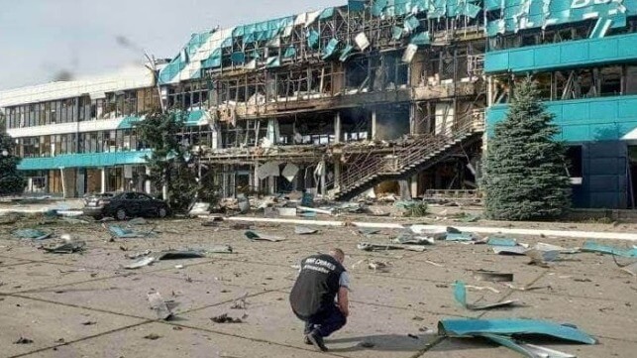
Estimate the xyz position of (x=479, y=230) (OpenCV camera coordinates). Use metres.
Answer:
(6.06, 1.93, 23.23)

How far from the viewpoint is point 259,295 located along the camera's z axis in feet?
32.4

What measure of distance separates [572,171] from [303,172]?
22570 mm

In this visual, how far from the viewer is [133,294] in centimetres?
974

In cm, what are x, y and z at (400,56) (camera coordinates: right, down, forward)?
(600, -896, 4519)

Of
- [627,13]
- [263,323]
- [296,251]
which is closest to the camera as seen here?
[263,323]

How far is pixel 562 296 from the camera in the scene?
1000 centimetres

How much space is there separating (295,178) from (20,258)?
116 ft

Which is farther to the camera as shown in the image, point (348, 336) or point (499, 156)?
point (499, 156)

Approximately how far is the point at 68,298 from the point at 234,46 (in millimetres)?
47829

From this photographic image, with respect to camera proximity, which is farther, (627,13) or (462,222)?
(627,13)

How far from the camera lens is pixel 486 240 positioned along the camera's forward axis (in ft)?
63.0

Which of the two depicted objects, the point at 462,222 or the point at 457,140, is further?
the point at 457,140

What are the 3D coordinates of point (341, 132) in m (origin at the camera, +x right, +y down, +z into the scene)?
(1.75, -3.58, 47.69)

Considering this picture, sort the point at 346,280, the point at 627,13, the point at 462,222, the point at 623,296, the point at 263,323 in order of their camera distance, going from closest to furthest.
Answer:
the point at 346,280 → the point at 263,323 → the point at 623,296 → the point at 462,222 → the point at 627,13

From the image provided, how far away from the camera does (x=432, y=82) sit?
1697 inches

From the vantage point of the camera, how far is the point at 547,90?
1307 inches

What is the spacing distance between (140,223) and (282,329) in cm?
2035

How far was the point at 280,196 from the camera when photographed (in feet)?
149

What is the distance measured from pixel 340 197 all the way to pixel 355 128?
29.6 feet

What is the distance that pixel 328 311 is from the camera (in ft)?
21.3

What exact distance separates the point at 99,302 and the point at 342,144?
34964 millimetres

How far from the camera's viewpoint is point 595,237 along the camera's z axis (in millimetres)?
20766
